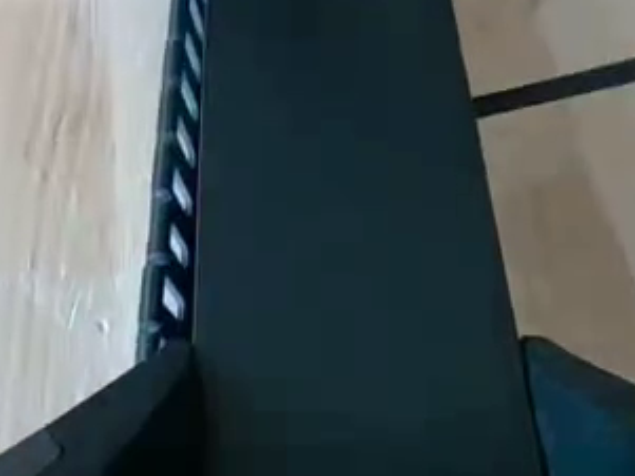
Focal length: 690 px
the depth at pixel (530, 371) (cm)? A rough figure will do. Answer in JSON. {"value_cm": 10}
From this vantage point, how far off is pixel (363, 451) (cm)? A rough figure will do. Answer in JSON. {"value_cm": 9}
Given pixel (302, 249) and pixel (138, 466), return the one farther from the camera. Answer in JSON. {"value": "pixel (302, 249)"}
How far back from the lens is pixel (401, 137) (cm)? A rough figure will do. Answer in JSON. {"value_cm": 11}
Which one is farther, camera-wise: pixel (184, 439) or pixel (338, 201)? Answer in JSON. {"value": "pixel (338, 201)"}
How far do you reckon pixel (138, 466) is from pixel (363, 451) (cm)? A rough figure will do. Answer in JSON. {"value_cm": 3}
